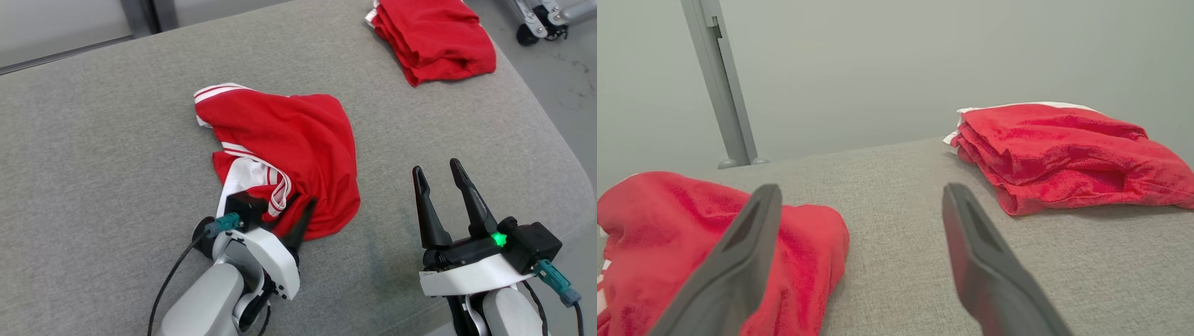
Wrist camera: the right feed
**Question:** In this picture, how far from the camera is the garment at (675, 225)?
**Answer:** 24.1 cm

**Question:** What distance separates the surface at (666, 128) from the camera?
**Answer:** 69.6 cm

**Question:** Need depth of the surface at (604, 18) from the camera.
**Answer:** 59.6 cm

**Question:** What distance separates the surface at (895, 27) from the camera?
**Answer:** 67.1 cm

**Question:** For this image, is the camera closer to the surface at (966, 155) or not, when compared with the surface at (1104, 293)?
**Answer:** no

